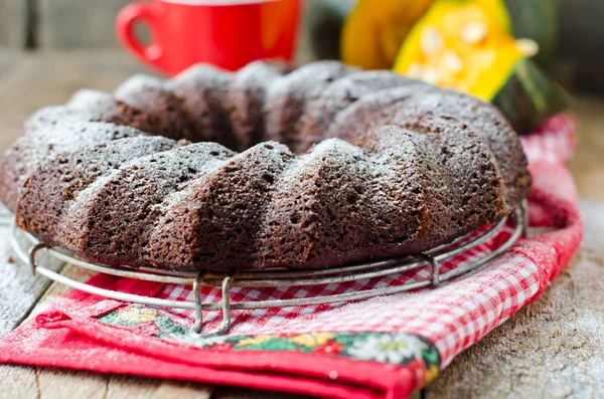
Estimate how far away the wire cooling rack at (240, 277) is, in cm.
49.8
